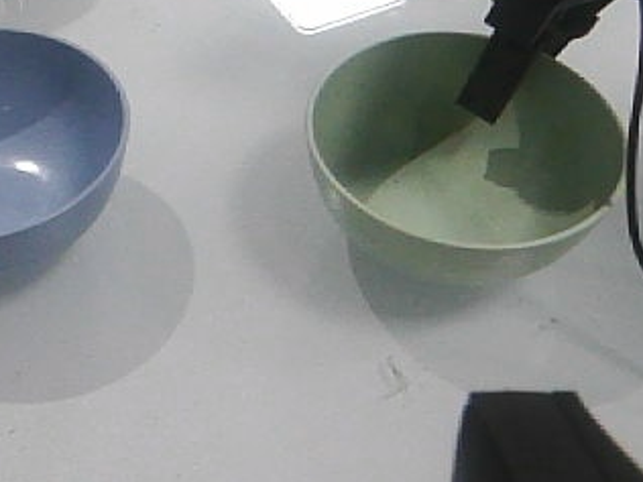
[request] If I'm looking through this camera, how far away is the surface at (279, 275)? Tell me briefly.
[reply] 44.9 cm.
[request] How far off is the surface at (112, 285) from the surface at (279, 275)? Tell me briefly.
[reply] Somewhere around 7.5 cm.
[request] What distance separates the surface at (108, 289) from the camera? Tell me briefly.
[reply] Estimated at 43.6 cm.
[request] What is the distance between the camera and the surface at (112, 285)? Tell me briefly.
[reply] 43.8 cm or so.
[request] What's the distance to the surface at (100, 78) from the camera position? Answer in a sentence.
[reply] It's about 44.5 cm away.
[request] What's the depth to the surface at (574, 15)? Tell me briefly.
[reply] Somewhere near 43.3 cm.
